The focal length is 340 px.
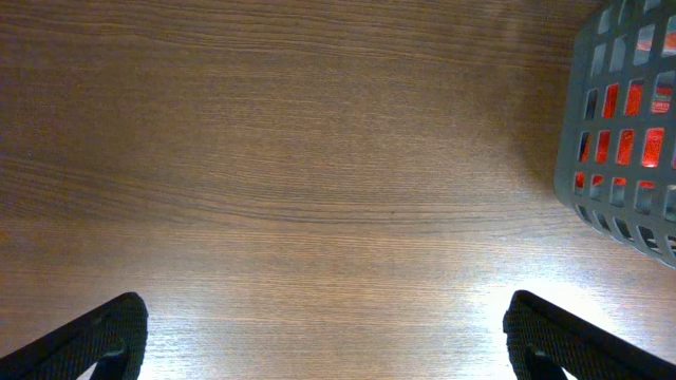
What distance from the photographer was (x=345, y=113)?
0.333 m

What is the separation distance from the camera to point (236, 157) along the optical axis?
0.335 metres

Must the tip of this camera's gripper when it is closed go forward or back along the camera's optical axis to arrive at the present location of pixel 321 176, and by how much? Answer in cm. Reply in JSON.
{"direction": "forward", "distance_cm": 24.5}

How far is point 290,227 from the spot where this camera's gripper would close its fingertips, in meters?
0.256

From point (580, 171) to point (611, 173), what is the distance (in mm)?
41

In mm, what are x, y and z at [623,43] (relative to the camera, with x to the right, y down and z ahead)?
(231, -120, 276)

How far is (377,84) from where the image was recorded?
1.085 feet

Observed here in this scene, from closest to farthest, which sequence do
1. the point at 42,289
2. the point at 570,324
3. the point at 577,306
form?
the point at 570,324 → the point at 42,289 → the point at 577,306

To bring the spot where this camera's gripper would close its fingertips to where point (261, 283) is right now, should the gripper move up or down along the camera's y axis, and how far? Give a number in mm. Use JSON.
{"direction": "down", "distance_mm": 62}

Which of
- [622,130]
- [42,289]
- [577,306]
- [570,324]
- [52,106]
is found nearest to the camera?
[570,324]

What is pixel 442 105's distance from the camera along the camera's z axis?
1.101ft

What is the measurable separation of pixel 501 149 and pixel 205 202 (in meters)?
0.300

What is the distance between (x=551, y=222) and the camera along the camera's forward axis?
35.6 centimetres

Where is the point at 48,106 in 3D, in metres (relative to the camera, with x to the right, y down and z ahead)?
(-0.277, -0.080, 0.322)

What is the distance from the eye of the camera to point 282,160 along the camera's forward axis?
0.337 metres

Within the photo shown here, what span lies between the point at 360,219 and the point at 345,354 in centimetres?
15.0

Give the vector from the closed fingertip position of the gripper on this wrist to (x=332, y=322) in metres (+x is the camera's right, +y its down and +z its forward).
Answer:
(-0.007, 0.106, 0.267)

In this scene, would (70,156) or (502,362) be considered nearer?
(502,362)

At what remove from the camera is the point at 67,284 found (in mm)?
346

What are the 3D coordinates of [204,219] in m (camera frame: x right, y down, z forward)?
(-0.135, 0.028, 0.342)

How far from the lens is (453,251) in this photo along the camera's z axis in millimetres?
357

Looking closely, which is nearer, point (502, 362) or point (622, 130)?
point (502, 362)

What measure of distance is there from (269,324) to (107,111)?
265mm

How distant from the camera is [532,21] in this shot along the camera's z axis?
0.328 m

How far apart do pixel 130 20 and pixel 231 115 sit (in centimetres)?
12.5

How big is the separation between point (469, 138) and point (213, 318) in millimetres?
320
